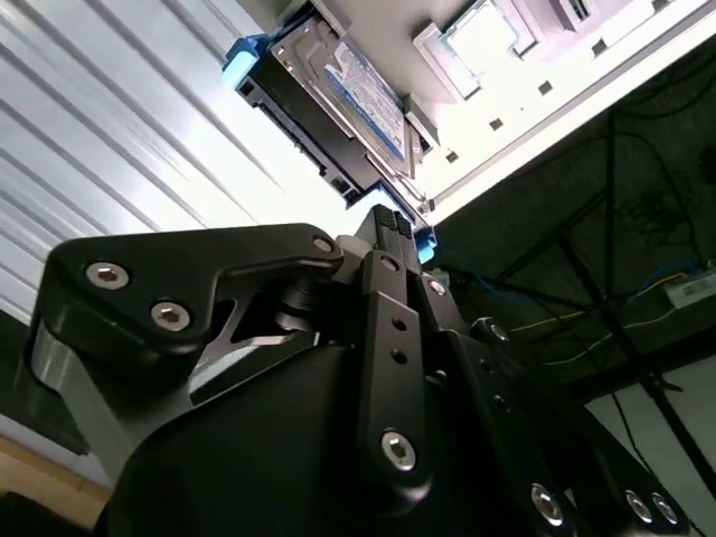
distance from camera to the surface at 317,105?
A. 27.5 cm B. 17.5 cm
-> B.
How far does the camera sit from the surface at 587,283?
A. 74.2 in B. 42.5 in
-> B.
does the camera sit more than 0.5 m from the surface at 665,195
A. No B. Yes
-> B.
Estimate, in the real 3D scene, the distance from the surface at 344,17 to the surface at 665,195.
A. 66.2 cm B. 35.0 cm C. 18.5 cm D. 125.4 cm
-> D.
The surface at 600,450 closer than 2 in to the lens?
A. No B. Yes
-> A.
